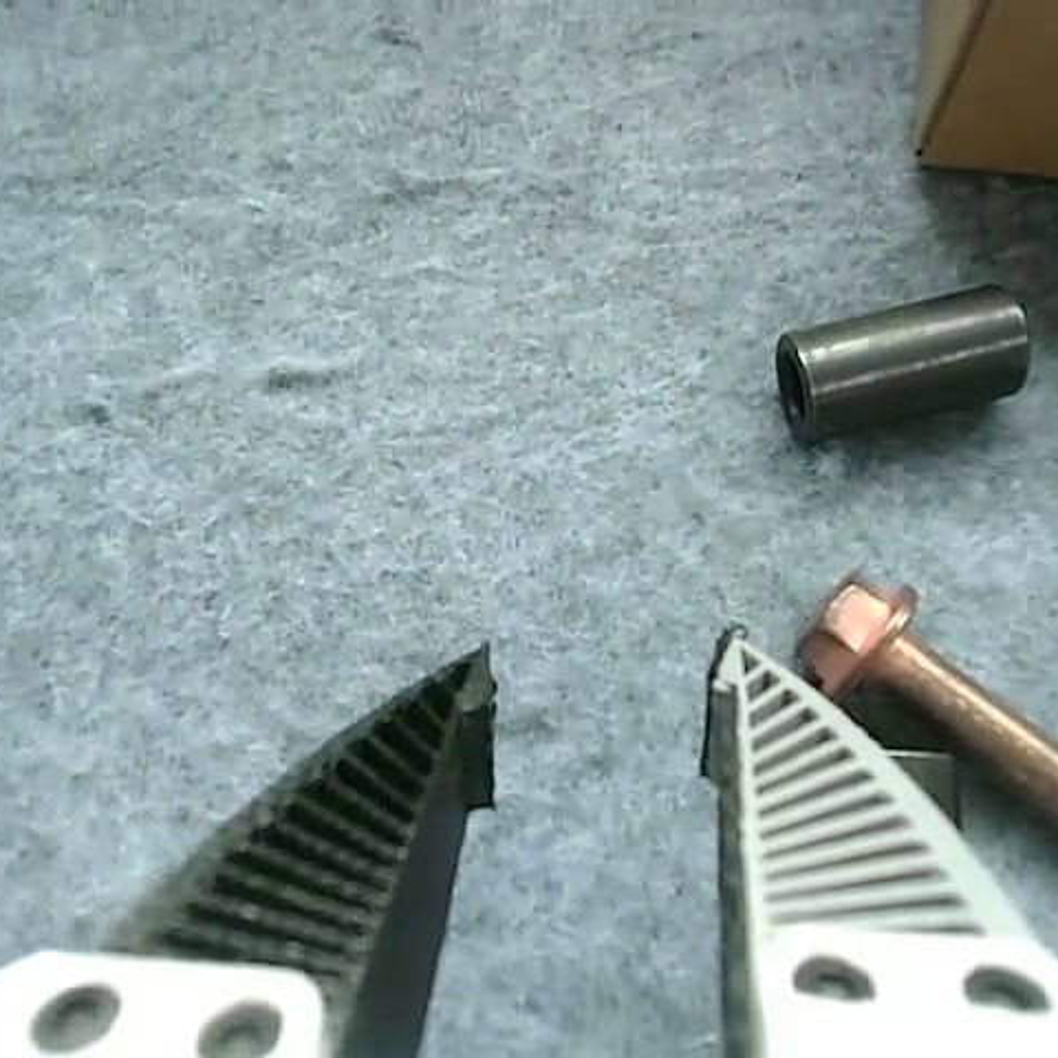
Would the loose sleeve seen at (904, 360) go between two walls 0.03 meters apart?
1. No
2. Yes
2
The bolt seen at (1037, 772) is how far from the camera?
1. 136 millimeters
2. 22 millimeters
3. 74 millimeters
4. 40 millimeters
1
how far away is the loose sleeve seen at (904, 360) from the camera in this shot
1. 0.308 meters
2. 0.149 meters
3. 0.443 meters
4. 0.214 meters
2
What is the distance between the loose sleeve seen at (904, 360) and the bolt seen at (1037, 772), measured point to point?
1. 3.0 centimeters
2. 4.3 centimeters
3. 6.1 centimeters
3
